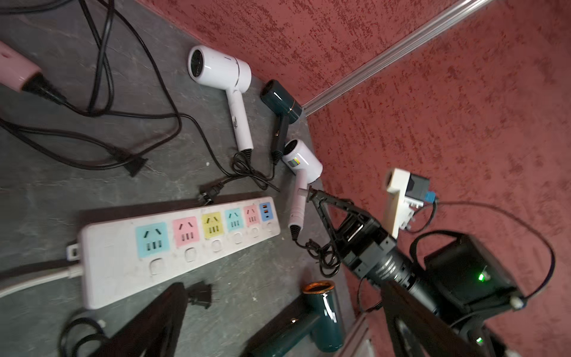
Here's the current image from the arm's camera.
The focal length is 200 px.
**Nudging the black plug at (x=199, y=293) sideways with fingers on its left side in the camera's view: away from the gripper or toward the gripper? Answer in JSON.**
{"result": "toward the gripper"}

**After a left-right mirror of this image, would the black plug sit in the right or left half? Answer in JSON.**
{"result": "right"}

**Moving straight from the camera at a steady speed, which of the power strip or the white blow dryer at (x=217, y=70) would be reached later? Answer in JSON.**
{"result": "the white blow dryer"}

**If the robot turned its wrist camera as little as possible so that the power strip ended up dead centre, would it turn left or right? Answer in JSON.**
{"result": "left"}

